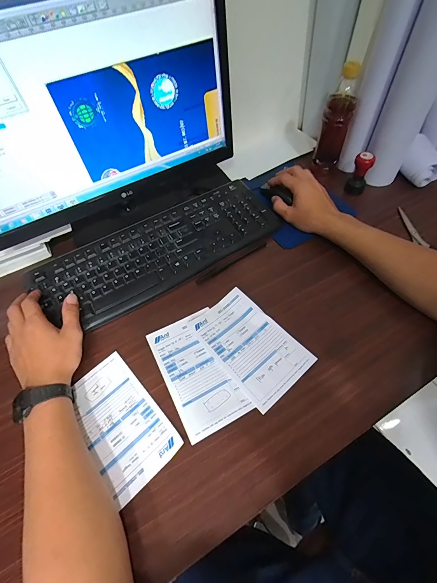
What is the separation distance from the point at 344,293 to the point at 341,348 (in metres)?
0.096

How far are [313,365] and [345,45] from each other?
592 millimetres

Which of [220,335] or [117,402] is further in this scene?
[220,335]

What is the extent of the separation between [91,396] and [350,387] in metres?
0.345

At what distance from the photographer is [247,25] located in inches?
22.06

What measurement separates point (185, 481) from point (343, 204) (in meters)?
0.543

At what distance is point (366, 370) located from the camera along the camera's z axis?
1.274 feet

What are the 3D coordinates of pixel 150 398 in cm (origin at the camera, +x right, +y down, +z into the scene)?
(-9.0, 14.1, 37.3)

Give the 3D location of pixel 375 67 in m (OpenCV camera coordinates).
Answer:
(0.274, -0.389, 0.493)

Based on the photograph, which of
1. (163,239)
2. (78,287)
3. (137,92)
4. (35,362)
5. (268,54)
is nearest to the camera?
(35,362)

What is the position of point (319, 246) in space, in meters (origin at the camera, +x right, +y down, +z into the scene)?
(0.179, -0.080, 0.503)

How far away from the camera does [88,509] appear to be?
0.278m

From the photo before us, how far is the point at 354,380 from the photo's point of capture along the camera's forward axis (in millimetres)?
380

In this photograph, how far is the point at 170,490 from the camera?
0.316 meters

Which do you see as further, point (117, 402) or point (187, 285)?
point (187, 285)

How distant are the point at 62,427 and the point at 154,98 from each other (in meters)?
0.455

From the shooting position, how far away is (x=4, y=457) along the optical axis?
1.140 feet

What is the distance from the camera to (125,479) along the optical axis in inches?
12.81

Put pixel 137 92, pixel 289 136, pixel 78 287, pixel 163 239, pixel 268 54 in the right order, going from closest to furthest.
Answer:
pixel 137 92 → pixel 78 287 → pixel 163 239 → pixel 268 54 → pixel 289 136

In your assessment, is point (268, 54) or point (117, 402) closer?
point (117, 402)

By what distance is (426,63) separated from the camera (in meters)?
0.550

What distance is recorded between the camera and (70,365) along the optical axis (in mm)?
373

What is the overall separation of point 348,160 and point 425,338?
391 millimetres
